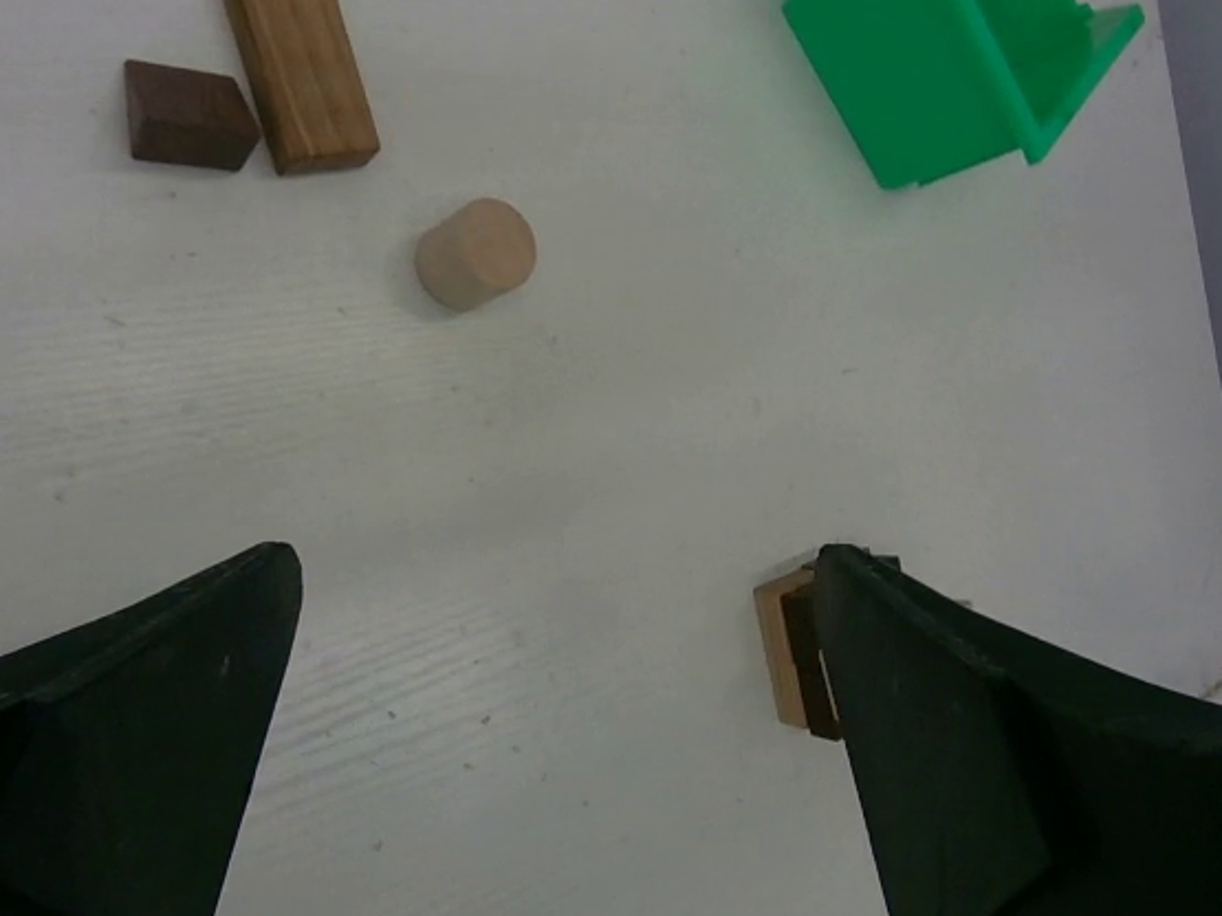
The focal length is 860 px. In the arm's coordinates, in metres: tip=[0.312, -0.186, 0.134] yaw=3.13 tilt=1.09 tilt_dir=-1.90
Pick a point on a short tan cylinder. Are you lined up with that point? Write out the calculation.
Short tan cylinder: pixel (476, 256)
Going straight down, the gripper lands at: (330, 602)
Offset right in the picture ≈ 0.028 m
Offset up in the picture ≈ 0.104 m
Picture right, in the arm's axes = (cos(yaw), sin(yaw)) = (cos(3.13), sin(3.13)) = (-1.000, 0.012)
Picture up, in the arm's axes = (-sin(yaw), cos(yaw)) = (-0.012, -1.000)
Move = offset right × picture right + offset up × picture up = 0.028 × (-1.000, 0.012) + 0.104 × (-0.012, -1.000) = (-0.029, -0.104) m
New position = tip + move = (0.312, -0.186) + (-0.029, -0.104) = (0.283, -0.290) m
Distance to move = √((-0.029)² + (-0.104)²) = 0.108 m
Lined up (within 0.02 m)? 0.108 ≥ 0.02, so no
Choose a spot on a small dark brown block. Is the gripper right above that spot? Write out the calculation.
Small dark brown block: pixel (188, 115)
Going straight down, the gripper lands at: (330, 602)
Offset right in the picture ≈ -0.055 m
Offset up in the picture ≈ 0.129 m
Picture right, in the arm's axes = (cos(yaw), sin(yaw)) = (cos(3.13), sin(3.13)) = (-1.000, 0.012)
Picture up, in the arm's axes = (-sin(yaw), cos(yaw)) = (-0.012, -1.000)
Move = offset right × picture right + offset up × picture up = -0.055 × (-1.000, 0.012) + 0.129 × (-0.012, -1.000) = (0.053, -0.130) m
New position = tip + move = (0.312, -0.186) + (0.053, -0.130) = (0.365, -0.316) m
Distance to move = √(0.053² + (-0.130)²) = 0.140 m
Lined up (within 0.02 m)? 0.140 ≥ 0.02, so no
